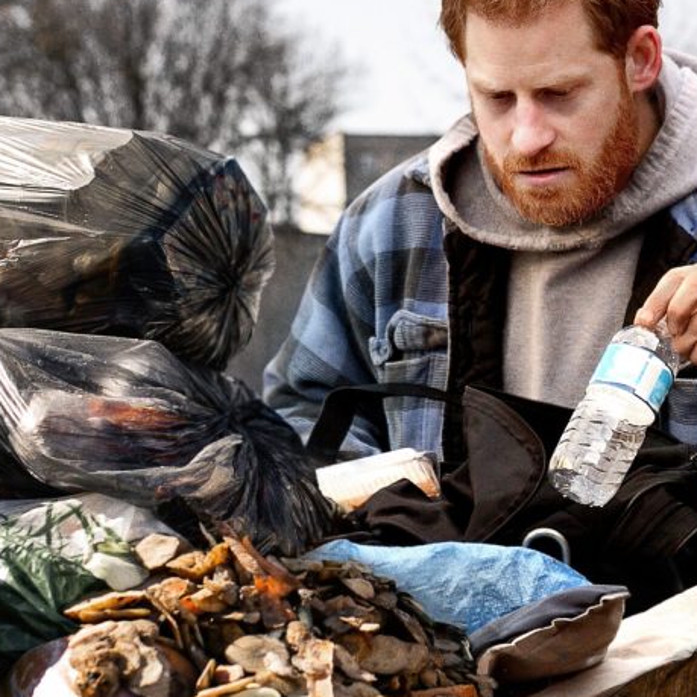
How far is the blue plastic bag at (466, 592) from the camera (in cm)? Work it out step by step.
Endpoints: (306, 558), (560, 562)
Real span ≈ 31.5 cm
Span in pixels = √((560 - 306)² + (562 - 558)²) = 254 px
Focal length ≈ 1240 px
Distance = focal length · real span / span in pixels = 1240 · 31.5 / 254 = 153.8 cm
